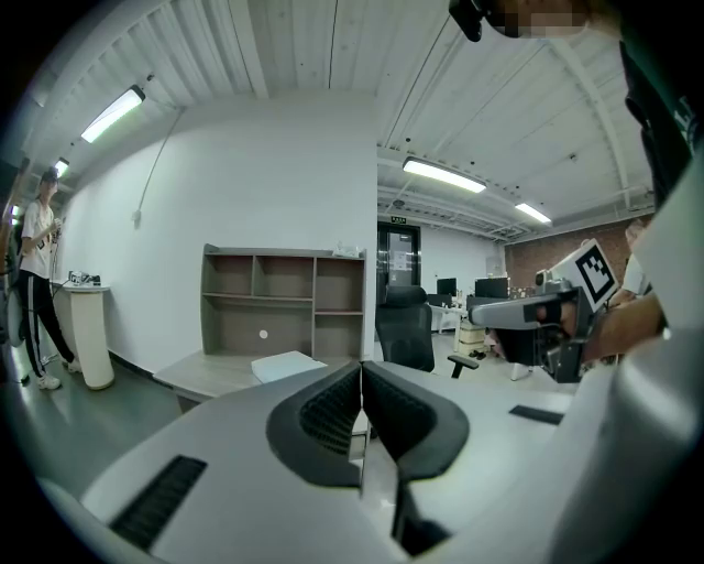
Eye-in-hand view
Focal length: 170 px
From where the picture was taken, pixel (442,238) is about 381.3 cm away.
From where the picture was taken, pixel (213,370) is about 57.4 cm away.
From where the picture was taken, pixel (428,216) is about 356.8 cm away.
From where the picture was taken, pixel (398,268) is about 374.3 cm away.
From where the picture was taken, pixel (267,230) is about 89.9 cm away.
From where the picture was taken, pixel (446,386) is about 6.7 cm away.
